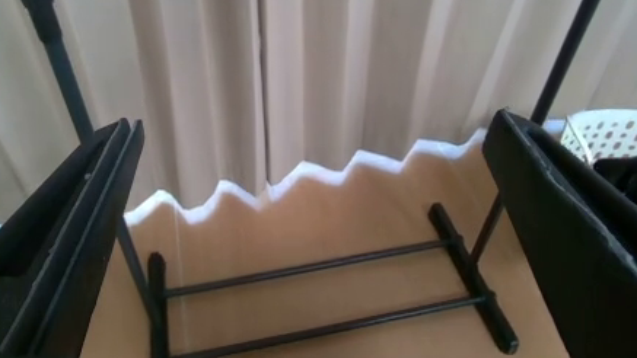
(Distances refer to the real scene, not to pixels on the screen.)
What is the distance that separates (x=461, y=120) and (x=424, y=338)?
0.635 metres

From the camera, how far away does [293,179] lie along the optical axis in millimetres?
1386

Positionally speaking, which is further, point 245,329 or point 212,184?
point 212,184

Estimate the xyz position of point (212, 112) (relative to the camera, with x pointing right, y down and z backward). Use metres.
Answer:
(-0.259, -0.162, -1.143)

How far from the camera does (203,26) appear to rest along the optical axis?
38.60 inches

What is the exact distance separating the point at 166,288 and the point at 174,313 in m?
0.067

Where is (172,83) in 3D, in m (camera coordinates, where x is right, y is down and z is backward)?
(-0.312, -0.205, -0.995)

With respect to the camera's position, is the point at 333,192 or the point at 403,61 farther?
the point at 333,192

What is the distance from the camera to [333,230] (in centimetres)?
128.4

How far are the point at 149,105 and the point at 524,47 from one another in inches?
38.73

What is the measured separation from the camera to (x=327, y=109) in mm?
1227

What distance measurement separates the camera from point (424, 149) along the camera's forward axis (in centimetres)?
150.6

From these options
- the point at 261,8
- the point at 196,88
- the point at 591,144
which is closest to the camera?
the point at 261,8

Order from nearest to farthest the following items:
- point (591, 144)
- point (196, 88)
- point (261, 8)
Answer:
point (261, 8) → point (196, 88) → point (591, 144)

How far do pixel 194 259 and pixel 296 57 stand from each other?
560 millimetres

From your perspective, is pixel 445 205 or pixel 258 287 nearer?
pixel 258 287

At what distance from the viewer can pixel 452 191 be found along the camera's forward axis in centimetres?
139.9

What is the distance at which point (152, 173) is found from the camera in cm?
123.7

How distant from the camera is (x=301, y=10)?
40.09 inches

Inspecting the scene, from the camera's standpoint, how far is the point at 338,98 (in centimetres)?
118.7

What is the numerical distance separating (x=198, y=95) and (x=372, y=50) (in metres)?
0.435

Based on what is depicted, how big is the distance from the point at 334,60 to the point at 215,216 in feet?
1.729

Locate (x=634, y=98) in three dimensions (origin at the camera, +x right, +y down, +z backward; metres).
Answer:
(1.004, -0.261, -1.593)
